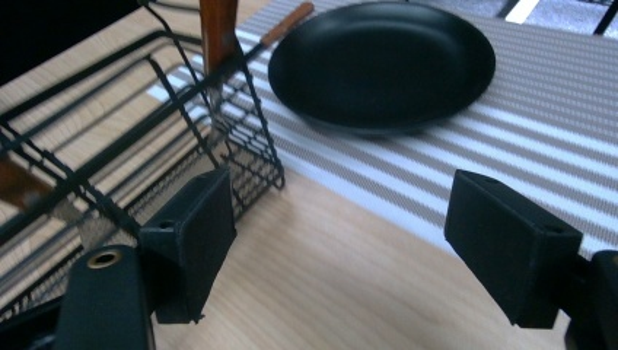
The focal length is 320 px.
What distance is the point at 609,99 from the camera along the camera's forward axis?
0.271 meters

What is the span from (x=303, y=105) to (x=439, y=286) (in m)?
0.182

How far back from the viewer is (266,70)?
36.3cm

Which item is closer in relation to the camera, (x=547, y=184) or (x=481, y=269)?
(x=481, y=269)

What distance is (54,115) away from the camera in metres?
0.174

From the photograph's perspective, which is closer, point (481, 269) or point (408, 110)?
point (481, 269)

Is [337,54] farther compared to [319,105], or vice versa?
[337,54]

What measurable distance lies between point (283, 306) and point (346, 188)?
0.328ft

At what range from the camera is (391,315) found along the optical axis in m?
0.194

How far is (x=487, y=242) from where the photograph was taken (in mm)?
83

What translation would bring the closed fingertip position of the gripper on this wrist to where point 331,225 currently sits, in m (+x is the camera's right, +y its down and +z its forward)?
(0.008, 0.031, 0.123)

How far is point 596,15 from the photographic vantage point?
4.269 feet

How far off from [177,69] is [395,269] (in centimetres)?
34.1

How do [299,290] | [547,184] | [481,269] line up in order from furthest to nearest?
[547,184] → [299,290] → [481,269]

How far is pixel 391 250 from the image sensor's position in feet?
0.715

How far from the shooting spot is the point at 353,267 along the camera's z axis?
0.215m

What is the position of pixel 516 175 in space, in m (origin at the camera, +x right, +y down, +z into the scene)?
(0.158, 0.001, 0.240)

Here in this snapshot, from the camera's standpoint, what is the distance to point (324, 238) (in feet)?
0.755

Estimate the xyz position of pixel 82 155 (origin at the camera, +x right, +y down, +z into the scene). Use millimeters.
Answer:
(-231, -20, 321)

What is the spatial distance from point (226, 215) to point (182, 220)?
2.6 centimetres

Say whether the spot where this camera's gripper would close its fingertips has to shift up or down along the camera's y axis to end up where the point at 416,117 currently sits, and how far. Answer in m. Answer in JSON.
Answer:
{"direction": "up", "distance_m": 0.054}

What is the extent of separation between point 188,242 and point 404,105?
0.841 ft

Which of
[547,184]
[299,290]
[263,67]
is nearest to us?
[299,290]

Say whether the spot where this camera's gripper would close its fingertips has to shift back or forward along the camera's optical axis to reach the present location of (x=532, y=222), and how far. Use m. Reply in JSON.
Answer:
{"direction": "back", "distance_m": 0.044}

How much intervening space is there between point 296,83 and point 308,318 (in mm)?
215

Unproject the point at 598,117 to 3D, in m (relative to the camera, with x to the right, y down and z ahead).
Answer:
(0.240, -0.048, 0.261)

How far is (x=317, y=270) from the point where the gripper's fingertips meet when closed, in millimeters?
120
